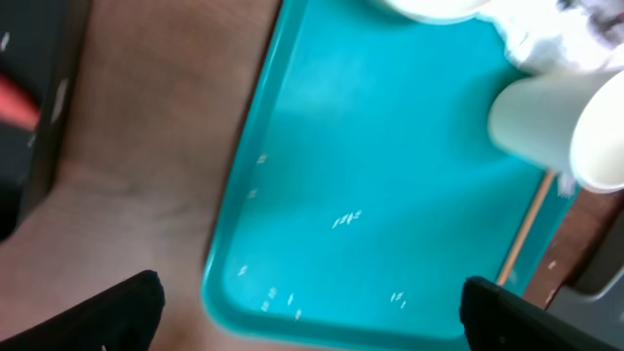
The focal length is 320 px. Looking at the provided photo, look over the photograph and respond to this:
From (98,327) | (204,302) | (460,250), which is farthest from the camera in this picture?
(460,250)

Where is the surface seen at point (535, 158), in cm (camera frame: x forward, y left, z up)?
(22.8, -16.1, 1.3)

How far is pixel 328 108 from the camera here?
0.233m

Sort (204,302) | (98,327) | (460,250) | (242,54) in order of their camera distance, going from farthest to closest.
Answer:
1. (460,250)
2. (204,302)
3. (242,54)
4. (98,327)

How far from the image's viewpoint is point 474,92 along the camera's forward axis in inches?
9.98

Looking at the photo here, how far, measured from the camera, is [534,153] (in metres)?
0.224

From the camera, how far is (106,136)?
211 mm

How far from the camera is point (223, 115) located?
223 mm

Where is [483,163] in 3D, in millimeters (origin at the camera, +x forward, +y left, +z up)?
(275, -148, 11)

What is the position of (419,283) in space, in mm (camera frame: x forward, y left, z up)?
(299, -101, -101)

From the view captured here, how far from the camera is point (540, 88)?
220 mm

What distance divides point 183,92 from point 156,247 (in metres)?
0.119

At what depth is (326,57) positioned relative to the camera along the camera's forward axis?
222 mm

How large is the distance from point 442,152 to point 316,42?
0.445ft

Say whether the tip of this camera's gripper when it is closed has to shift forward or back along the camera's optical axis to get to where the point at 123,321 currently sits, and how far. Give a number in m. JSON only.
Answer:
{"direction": "back", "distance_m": 0.019}

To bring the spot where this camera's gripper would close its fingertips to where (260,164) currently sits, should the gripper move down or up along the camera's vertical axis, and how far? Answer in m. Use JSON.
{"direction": "up", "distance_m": 0.043}

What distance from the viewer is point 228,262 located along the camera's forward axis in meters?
0.251

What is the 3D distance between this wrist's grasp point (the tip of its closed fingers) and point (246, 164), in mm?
147

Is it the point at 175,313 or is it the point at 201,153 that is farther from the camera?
the point at 175,313

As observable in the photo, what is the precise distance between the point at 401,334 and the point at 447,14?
0.929 ft

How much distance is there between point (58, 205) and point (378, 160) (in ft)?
0.766

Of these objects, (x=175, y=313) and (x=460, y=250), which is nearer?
(x=175, y=313)

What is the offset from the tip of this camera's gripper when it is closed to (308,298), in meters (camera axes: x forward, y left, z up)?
(0.182, 0.003, -0.074)

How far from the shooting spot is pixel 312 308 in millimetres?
281

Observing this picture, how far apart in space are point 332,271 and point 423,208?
9.6 cm

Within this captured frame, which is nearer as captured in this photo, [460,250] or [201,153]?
[201,153]

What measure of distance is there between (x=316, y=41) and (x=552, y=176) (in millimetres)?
249
